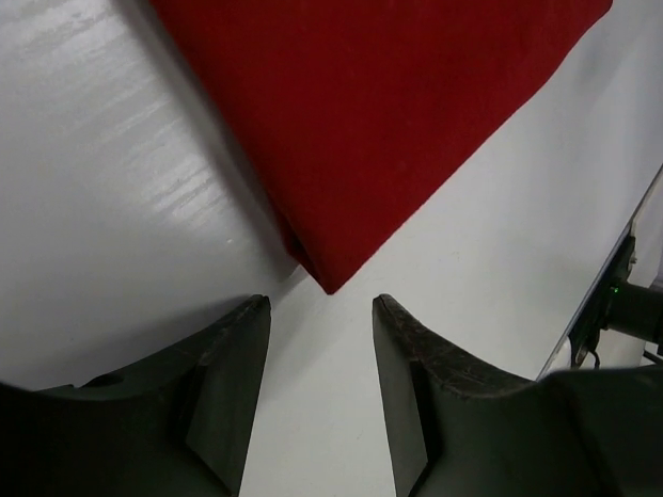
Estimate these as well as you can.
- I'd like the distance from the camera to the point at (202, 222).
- 12.5 cm
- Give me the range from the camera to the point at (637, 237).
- 58.1 cm
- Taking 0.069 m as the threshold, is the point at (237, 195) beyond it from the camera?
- yes
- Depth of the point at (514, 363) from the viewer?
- 36.2 cm
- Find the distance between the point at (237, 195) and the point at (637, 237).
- 64.3 cm
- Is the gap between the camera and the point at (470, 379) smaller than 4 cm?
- no
